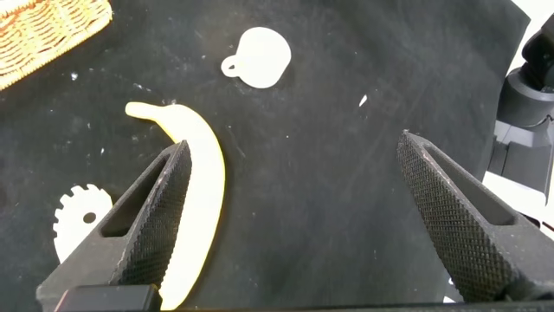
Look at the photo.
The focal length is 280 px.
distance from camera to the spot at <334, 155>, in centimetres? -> roughly 31.9 centimetres
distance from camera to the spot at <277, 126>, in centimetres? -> roughly 30.9 centimetres
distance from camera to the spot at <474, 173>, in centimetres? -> roughly 38.7 centimetres
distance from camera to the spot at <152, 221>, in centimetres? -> roughly 8.2 centimetres
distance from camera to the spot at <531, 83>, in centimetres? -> roughly 44.9 centimetres
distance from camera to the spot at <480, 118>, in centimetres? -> roughly 42.6 centimetres
